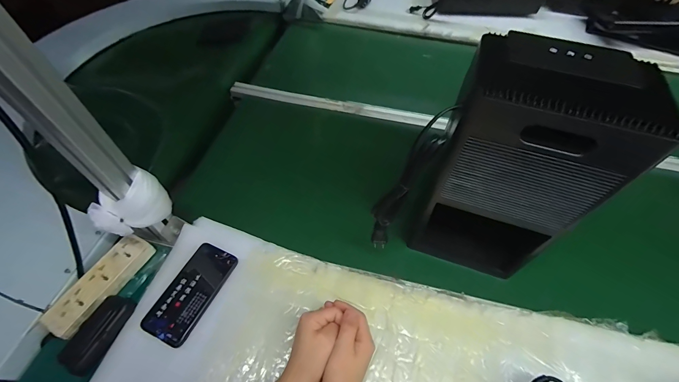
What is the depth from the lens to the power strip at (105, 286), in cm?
50.5
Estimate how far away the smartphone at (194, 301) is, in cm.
50.4
